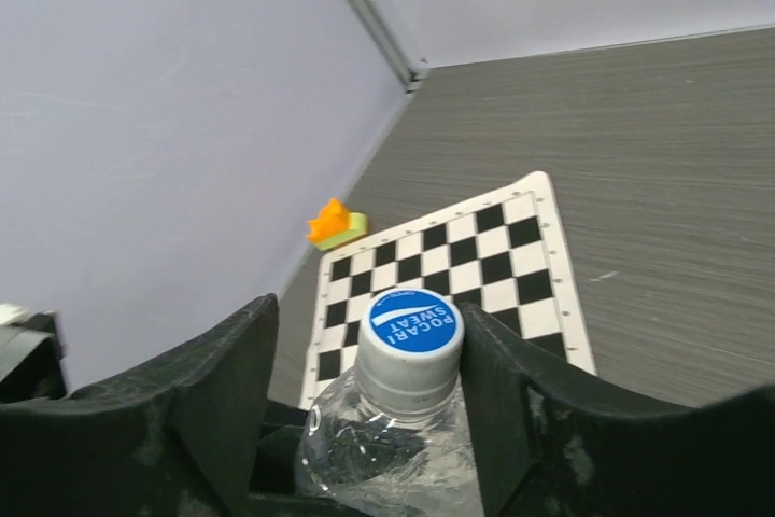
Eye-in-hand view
**Which sideways direction should the gripper take to line up with the chessboard near <479, 252>?**
right

**What direction should the gripper shift laterally to get closer to the white-and-blue cap near <412, 327>?**
right

**With respect to the chessboard near <479, 252>, where is the white-and-blue cap near <412, 327> in depth from the camera: closer or farther?**
closer

